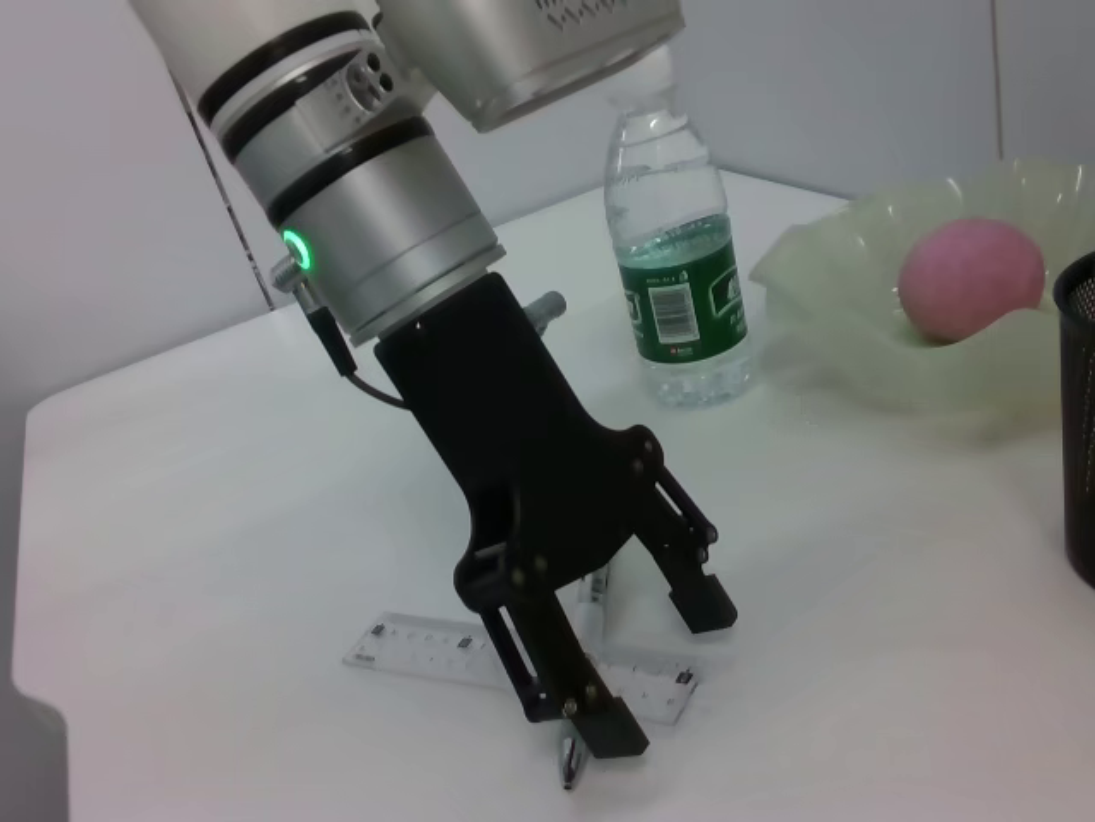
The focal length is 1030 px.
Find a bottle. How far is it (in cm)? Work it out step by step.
Pixel: (662, 184)
Endpoints: (613, 240), (727, 217)
Size in the image = √((727 - 613)² + (240 - 217)²) = 116 px
Physical size ≈ 5.7 cm
Depth = focal length × physical size / size in the image = 1030 × 5.7 / 116 = 50.6 cm
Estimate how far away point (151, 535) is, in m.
0.569
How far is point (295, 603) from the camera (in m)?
0.477
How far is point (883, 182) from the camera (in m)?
0.726
